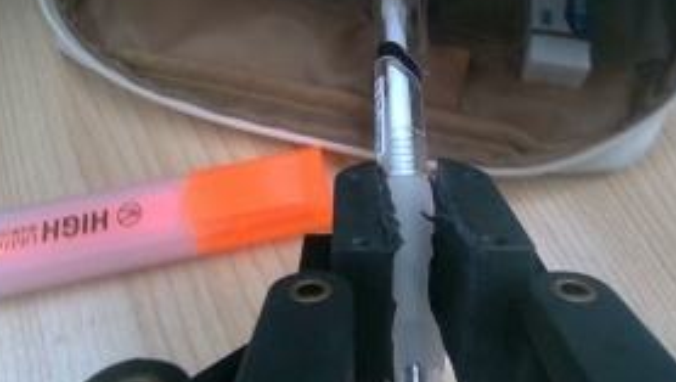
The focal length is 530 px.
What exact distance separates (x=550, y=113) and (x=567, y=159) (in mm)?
17

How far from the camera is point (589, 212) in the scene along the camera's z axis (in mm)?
149

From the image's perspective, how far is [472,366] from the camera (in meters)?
0.078

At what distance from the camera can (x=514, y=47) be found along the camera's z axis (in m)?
0.161

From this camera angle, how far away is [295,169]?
15.1cm

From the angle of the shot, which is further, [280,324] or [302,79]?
[302,79]

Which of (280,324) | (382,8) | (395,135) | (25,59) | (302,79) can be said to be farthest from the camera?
(25,59)

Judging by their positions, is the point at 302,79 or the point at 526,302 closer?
the point at 526,302

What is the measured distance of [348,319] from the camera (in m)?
0.067

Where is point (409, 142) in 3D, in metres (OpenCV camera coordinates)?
(0.014, -0.009, 0.101)

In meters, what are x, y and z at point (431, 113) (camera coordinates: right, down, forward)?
(0.028, -0.023, 0.154)

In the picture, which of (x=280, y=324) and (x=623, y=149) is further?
(x=623, y=149)

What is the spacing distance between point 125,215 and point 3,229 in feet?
0.116

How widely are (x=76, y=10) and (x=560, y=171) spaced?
171 millimetres

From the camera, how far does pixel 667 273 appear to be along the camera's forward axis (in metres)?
0.139

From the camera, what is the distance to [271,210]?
147 millimetres

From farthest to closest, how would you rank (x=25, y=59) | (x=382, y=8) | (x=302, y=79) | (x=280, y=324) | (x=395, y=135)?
(x=25, y=59)
(x=302, y=79)
(x=382, y=8)
(x=395, y=135)
(x=280, y=324)

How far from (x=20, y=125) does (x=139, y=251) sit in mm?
78

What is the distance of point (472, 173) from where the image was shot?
0.097 meters

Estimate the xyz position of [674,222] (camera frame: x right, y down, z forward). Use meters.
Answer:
(0.095, 0.009, 0.144)

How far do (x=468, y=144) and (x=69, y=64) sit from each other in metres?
0.148

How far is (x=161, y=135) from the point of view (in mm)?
178
